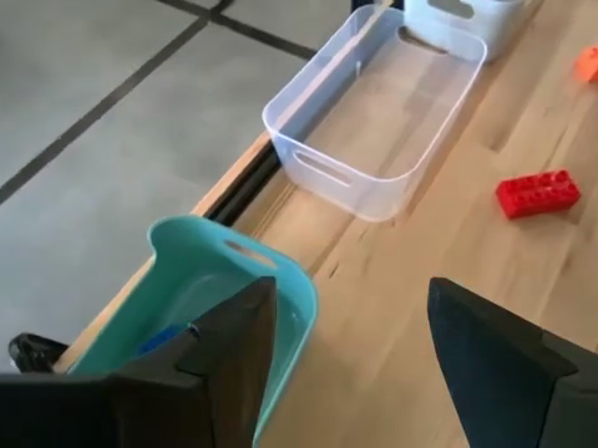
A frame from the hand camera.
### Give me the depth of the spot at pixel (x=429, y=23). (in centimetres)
46.5 centimetres from the camera.

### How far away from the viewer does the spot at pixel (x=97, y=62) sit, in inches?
It's 72.6 inches away.

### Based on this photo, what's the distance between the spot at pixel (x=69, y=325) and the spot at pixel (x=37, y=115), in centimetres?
About 95.6 centimetres, straight-line.

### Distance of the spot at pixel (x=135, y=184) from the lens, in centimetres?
Roughly 147.9 centimetres from the viewpoint.

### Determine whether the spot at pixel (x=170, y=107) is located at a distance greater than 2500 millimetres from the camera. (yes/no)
no

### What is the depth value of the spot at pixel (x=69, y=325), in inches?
Depth: 49.6 inches.

